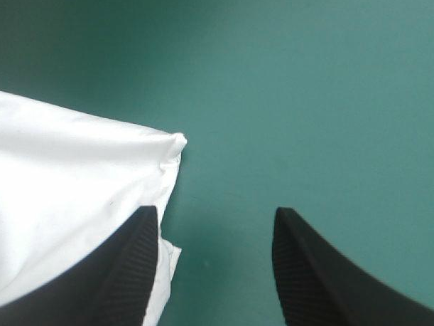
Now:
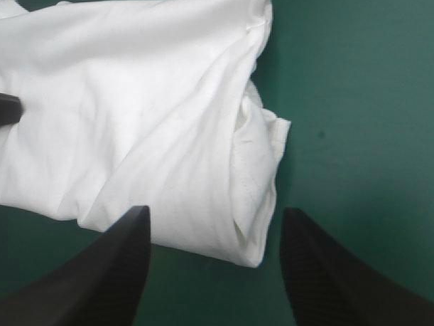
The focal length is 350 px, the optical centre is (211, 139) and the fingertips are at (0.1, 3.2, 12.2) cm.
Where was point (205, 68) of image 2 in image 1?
[117, 193]
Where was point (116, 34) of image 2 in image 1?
[24, 136]
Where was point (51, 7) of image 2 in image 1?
out of view
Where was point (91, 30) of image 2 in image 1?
out of view
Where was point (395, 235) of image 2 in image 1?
out of view
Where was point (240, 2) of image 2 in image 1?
[160, 147]
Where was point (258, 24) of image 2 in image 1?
[171, 164]
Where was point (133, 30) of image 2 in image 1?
[44, 137]
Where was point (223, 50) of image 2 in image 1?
[137, 180]
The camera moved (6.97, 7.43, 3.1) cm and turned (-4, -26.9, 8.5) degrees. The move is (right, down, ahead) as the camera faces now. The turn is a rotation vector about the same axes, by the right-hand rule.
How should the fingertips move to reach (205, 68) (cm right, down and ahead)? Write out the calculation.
Match in image 1: (117, 193)
Lens distortion: small
Corrected for the turn = (117, 193) rotated by (4, 26.9, -8.5) degrees = (291, 168)
Disparity in y = 168 − 68 = 100 px
Pixels from centre = 168 − 139 = 29 px
Depth = (focal length × move down − pixels from centre × move ahead) / disparity = (350 × 7.43 − 29 × 3.1) / 100 = (2600.5 − 89.9) / 100 = 2510.6 / 100 = 25.1 cm
Right of the camera = (x − centre x) × depth / focal length = (205 − 211) × 25.1 / 350 = -0.4 cm
Down from the camera = (y − centre y) × depth / focal length = (68 − 139) × 25.1 / 350 = -5.1 cm
Offset = (right, down, depth) − fingertips = (-0.4, -5.1, 25.1) − (0.1, 3.2, 12.2) = (-0.5, -8.3, 12.9) cm
Between the fingers? no
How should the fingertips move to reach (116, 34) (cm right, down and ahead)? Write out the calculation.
Match in image 1: (24, 136)
Lens distortion: small
Corrected for the turn = (24, 136) rotated by (4, 26.9, -8.5) degrees = (203, 126)
Disparity in y = 126 − 34 = 92 px
Pixels from centre = 126 − 139 = -13 px
Depth = (focal length × move down − pixels from centre × move ahead) / disparity = (350 × 7.43 − (-13) × 3.1) / 92 = (2600.5 − (-40.3)) / 92 = 2640.8 / 92 = 28.7 cm
Right of the camera = (x − centre x) × depth / focal length = (116 − 211) × 28.7 / 350 = -7.8 cm
Down from the camera = (y − centre y) × depth / focal length = (34 − 139) × 28.7 / 350 = -8.6 cm
Offset = (right, down, depth) − fingertips = (-7.8, -8.6, 28.7) − (0.1, 3.2, 12.2) = (-7.9, -11.8, 16.5) cm
Between the fingers? no
